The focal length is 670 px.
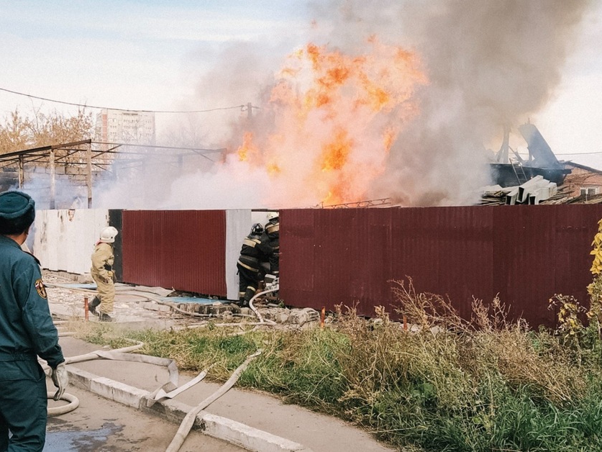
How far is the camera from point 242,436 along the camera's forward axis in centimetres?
570

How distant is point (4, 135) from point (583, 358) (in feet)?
151

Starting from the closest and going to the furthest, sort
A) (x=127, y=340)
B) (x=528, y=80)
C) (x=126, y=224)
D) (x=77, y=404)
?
(x=77, y=404)
(x=127, y=340)
(x=126, y=224)
(x=528, y=80)

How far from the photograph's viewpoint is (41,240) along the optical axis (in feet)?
80.7

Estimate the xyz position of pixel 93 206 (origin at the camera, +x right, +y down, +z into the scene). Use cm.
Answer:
(-1139, -105, 3699)

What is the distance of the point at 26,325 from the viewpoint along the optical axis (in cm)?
386

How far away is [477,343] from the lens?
6347 millimetres

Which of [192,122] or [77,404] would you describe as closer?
[77,404]

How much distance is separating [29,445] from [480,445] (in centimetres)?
304

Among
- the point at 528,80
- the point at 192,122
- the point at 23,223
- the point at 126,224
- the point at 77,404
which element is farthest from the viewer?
the point at 192,122

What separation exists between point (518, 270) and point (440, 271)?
1.42 meters

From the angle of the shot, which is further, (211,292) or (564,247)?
(211,292)

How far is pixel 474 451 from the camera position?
4807 millimetres

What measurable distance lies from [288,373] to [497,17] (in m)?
18.6

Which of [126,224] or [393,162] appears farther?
[393,162]

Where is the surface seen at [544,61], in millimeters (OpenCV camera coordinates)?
(8233, -5565, 22710)

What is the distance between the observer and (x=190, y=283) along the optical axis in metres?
16.5

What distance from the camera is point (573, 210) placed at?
947 centimetres

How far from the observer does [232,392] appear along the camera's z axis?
23.2ft

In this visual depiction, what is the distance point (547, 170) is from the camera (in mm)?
29526

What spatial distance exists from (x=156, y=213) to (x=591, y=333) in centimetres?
1278

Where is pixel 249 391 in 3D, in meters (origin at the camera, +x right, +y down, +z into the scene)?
(-0.54, 1.75, 7.13)

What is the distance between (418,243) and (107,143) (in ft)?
59.9
